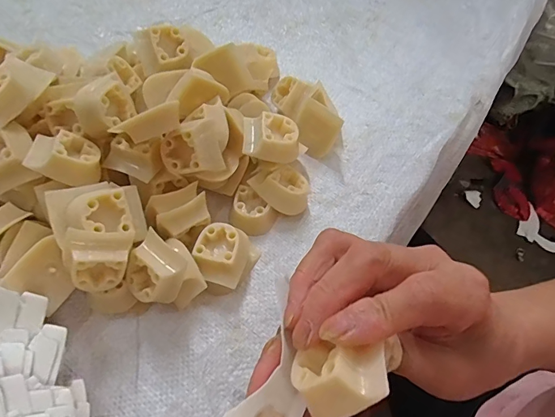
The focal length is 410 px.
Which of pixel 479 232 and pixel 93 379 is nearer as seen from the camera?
pixel 93 379

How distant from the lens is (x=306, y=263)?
0.629 feet

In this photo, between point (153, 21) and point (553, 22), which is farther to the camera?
point (553, 22)

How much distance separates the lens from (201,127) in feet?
0.94

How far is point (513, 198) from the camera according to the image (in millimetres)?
1179

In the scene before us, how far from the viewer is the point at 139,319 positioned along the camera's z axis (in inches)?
11.41

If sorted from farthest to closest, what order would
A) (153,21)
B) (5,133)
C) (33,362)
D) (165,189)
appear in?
(153,21), (165,189), (5,133), (33,362)

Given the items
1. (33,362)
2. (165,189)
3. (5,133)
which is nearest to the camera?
(33,362)

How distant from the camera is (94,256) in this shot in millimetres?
244

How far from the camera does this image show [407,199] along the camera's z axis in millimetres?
342

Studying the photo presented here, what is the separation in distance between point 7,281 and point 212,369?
0.458ft

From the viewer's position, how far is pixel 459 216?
3.773ft

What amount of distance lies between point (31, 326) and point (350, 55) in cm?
37.2

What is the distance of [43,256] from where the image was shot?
265mm

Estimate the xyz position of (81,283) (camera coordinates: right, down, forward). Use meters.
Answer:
(-0.122, 0.046, 0.251)

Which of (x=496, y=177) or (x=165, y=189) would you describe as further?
(x=496, y=177)

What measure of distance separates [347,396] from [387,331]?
28 mm

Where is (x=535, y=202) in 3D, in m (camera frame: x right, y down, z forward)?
(0.752, -0.017, 1.182)

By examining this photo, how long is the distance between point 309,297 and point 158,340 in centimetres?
15.4

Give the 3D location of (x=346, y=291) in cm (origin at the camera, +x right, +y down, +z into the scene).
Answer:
(2.8, 3.4, 16.6)

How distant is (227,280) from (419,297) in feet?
0.52

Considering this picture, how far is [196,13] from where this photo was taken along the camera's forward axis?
0.47 meters

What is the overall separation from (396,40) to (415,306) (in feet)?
1.22
